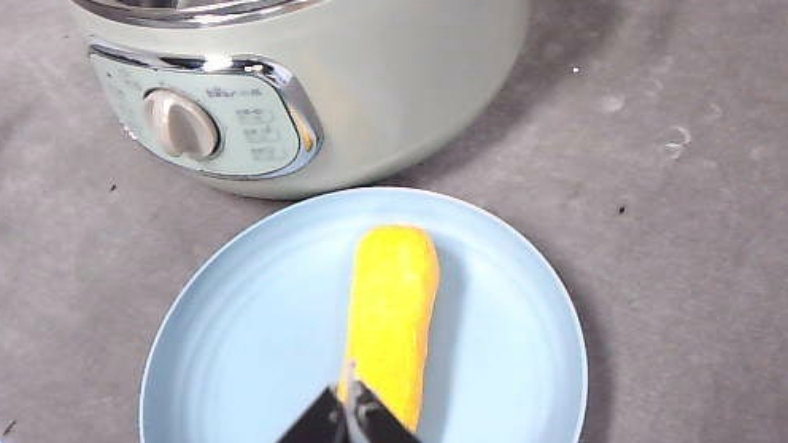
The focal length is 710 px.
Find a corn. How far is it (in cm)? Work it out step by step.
Pixel: (396, 318)
Edges: (349, 319), (429, 330)
Size in pixels = √((429 - 349)² + (330 - 319)²) = 81 px
Physical size ≈ 3.7 cm
Distance = focal length · physical size / size in pixels = 710 · 3.7 / 81 = 32.4 cm
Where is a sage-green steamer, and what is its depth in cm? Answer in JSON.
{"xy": [369, 62], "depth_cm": 31.9}
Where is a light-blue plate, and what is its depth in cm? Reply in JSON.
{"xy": [240, 362], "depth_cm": 35.7}
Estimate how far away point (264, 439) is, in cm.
33.1
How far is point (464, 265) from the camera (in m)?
0.354
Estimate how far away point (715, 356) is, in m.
0.310
